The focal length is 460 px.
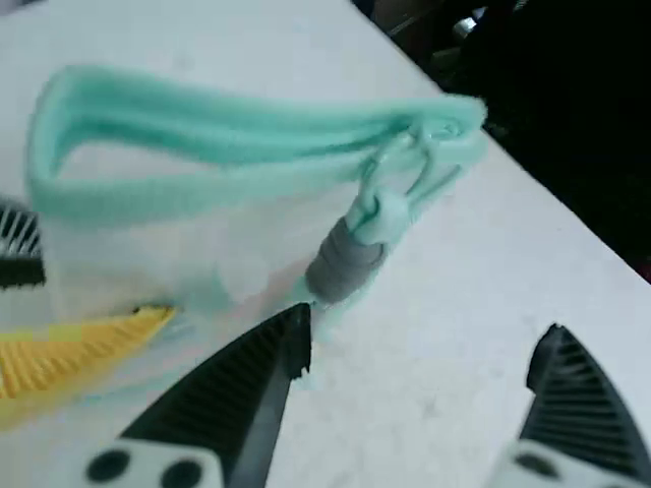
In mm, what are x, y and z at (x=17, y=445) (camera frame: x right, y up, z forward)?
(-165, -105, 236)

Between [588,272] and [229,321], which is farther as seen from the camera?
[588,272]

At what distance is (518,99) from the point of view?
63.7 centimetres

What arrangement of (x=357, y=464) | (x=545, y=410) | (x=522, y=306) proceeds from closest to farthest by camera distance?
(x=545, y=410) < (x=357, y=464) < (x=522, y=306)

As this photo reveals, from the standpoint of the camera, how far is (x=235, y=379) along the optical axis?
0.331 feet

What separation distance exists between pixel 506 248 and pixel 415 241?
89 mm

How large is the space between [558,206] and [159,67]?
1.294ft

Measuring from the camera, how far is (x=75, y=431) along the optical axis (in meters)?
0.247

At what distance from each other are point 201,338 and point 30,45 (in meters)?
0.278

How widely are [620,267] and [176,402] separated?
18.24 inches

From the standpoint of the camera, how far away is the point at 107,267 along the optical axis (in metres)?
0.296

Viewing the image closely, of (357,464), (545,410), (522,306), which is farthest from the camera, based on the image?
(522,306)

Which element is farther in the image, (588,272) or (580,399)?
(588,272)

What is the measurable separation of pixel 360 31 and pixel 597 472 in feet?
1.663

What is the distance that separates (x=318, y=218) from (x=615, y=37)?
407 millimetres

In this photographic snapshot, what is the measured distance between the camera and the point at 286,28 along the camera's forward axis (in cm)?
46.7

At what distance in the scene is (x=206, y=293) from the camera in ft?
1.007

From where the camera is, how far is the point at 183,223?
0.328m

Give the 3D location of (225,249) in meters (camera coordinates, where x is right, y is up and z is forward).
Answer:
(-0.078, -0.004, 0.327)

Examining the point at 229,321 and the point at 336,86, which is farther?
the point at 336,86

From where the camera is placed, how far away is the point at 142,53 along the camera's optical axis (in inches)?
15.50

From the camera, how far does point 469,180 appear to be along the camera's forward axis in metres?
0.439

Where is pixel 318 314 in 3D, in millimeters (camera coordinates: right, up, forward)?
(-11, -50, 324)
